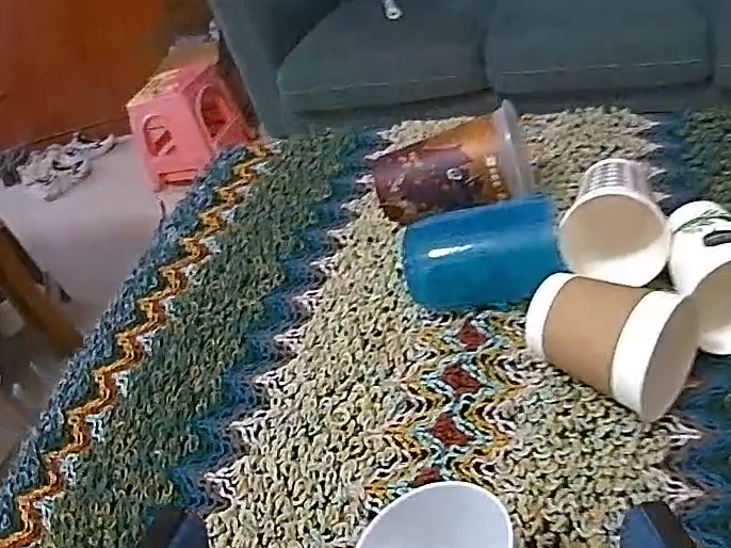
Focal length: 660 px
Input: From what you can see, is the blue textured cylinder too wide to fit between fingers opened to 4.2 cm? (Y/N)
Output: Y.
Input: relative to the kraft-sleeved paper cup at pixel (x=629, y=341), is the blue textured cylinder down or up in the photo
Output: up
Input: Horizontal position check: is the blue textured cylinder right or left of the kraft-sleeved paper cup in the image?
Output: left
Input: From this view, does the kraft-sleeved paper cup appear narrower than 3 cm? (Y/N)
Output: N.
